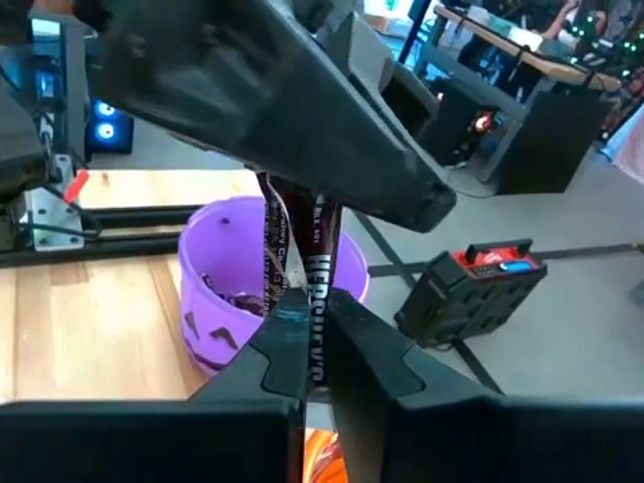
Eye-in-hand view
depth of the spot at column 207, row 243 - 44 cm
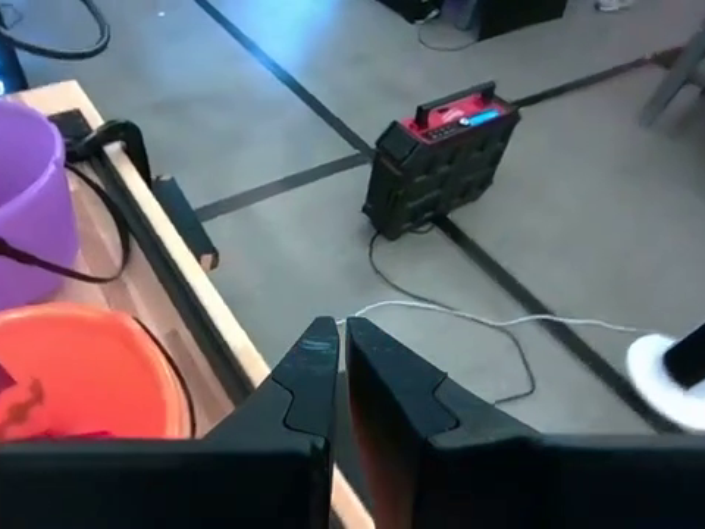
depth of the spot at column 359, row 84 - 240 cm
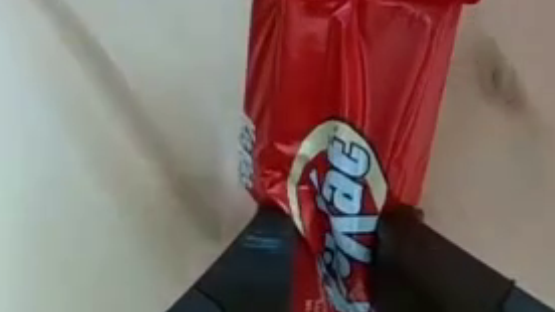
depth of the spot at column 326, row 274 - 10 cm
